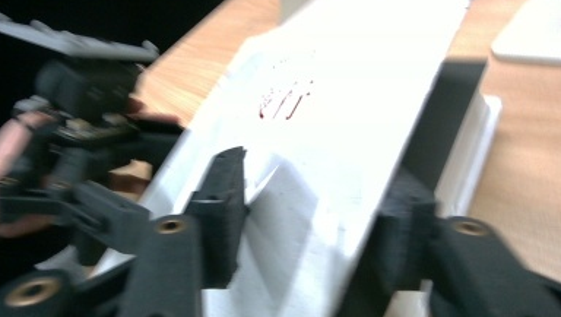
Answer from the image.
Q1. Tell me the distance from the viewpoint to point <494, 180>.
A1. approx. 15.2 cm

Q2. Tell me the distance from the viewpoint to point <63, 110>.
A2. approx. 19.4 cm

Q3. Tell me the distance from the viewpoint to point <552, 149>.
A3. approx. 14.8 cm

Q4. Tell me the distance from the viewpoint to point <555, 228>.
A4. approx. 13.0 cm

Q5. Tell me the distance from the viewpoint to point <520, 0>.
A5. approx. 21.6 cm

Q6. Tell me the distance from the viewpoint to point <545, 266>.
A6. approx. 12.4 cm

